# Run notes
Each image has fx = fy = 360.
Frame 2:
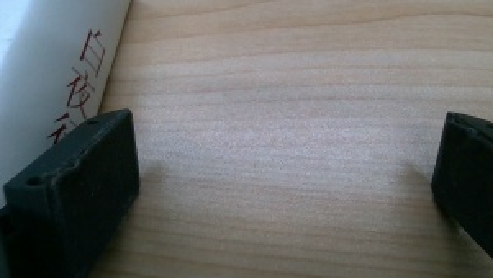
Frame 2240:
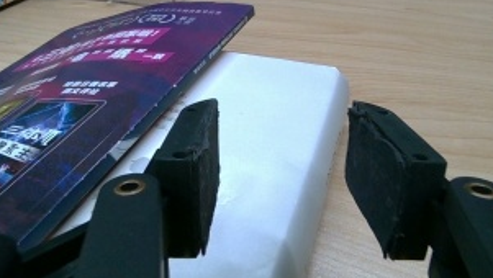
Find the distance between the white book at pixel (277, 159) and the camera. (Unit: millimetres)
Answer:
About 153 mm.
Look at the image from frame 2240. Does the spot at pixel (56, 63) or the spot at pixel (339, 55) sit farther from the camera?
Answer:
The more distant is the spot at pixel (339, 55).
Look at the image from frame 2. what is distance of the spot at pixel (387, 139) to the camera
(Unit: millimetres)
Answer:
About 106 mm from the camera.
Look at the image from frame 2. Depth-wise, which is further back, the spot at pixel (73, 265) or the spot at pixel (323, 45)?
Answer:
Farther: the spot at pixel (323, 45)
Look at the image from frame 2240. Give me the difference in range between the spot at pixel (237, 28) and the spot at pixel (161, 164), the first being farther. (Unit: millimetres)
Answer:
Approximately 149 mm.
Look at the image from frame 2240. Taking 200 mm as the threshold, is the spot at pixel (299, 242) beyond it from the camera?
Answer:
no
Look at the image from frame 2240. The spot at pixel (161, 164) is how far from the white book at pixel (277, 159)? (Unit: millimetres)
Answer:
Around 86 mm.
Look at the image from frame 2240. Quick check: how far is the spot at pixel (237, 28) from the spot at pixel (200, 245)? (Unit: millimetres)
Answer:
171 mm
